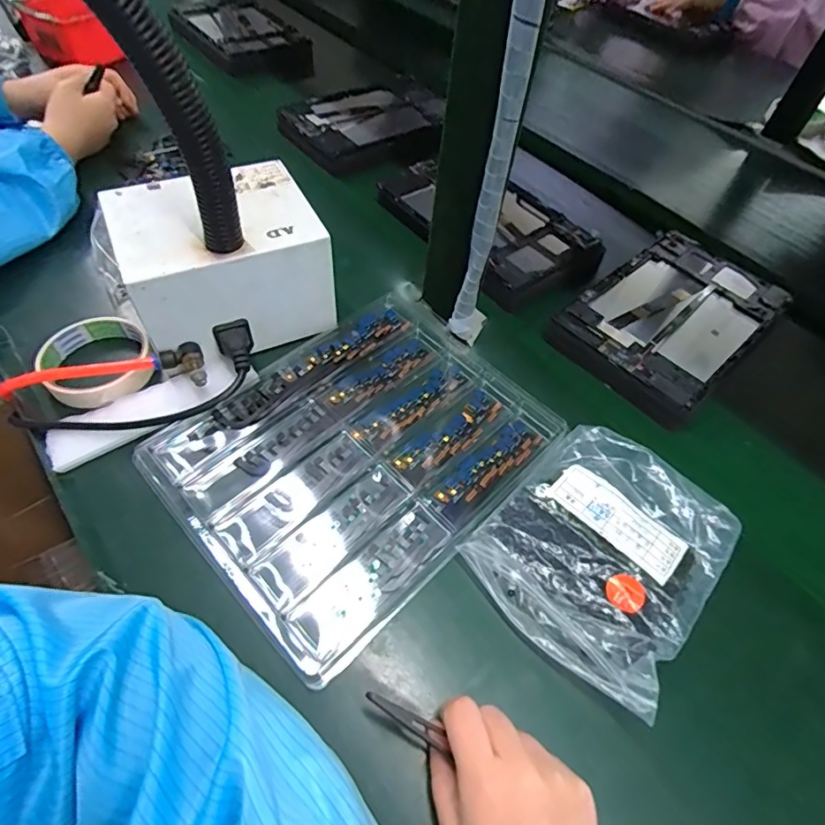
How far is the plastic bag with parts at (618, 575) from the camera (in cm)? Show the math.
Endpoints: (459, 551), (659, 702)
Actual span ≈ 17.8 cm
Span in pixels = √((659 - 459)² + (702 - 551)²) = 251 px
Focal length ≈ 500 px
Distance from the camera = focal length × actual span / span in pixels = 500 × 17.8 / 251 = 35.5 cm
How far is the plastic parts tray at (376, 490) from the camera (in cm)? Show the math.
Endpoints: (229, 589), (469, 348)
Actual span ≈ 27.0 cm
Span in pixels = √((469 - 229)² + (589 - 348)²) = 340 px
Distance from the camera = focal length × actual span / span in pixels = 500 × 27.0 / 340 = 39.7 cm
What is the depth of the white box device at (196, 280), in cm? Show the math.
Endpoints: (93, 257), (333, 257)
Actual span ≈ 20.8 cm
Span in pixels = 333 - 93 = 240 px
Distance from the camera = focal length × actual span / span in pixels = 500 × 20.8 / 240 = 43.3 cm
